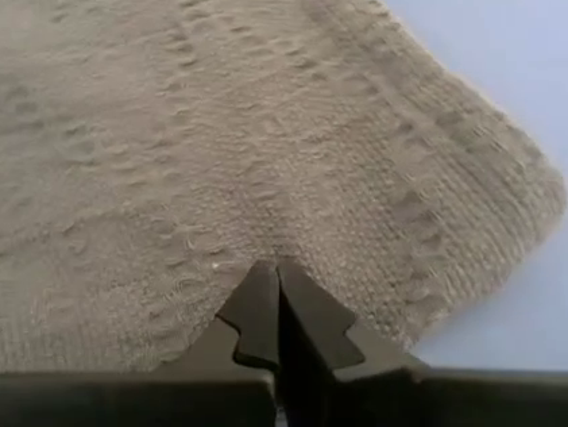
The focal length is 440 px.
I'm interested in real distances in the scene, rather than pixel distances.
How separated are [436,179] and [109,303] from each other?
0.10m

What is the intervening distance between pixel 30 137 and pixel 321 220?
0.310 ft

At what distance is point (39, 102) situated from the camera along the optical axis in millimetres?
133

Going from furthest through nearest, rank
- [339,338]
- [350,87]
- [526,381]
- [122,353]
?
[350,87] > [122,353] > [339,338] > [526,381]

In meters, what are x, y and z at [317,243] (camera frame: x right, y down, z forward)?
(0.009, 0.009, 0.127)

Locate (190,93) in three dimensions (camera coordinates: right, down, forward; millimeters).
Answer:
(-32, -40, 144)

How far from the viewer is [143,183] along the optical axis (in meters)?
0.13

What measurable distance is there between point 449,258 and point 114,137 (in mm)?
105

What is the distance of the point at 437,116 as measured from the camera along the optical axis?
0.15m

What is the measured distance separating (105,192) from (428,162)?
0.10m

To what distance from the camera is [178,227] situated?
0.12 meters

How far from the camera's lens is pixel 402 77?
15.2 cm

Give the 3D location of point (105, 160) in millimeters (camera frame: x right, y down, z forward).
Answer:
(-55, -16, 128)

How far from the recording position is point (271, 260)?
12.2 cm

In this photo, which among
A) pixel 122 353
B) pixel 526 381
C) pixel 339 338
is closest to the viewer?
pixel 526 381

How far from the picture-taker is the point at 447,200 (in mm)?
135

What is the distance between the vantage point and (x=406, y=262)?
12.7 cm

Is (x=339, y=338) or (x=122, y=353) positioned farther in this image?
(x=122, y=353)

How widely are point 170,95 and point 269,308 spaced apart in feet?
0.30

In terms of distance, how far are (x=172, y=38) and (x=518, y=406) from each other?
153mm

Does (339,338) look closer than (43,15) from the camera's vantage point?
Yes

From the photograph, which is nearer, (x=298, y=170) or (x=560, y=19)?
(x=298, y=170)

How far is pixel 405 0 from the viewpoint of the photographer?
182mm
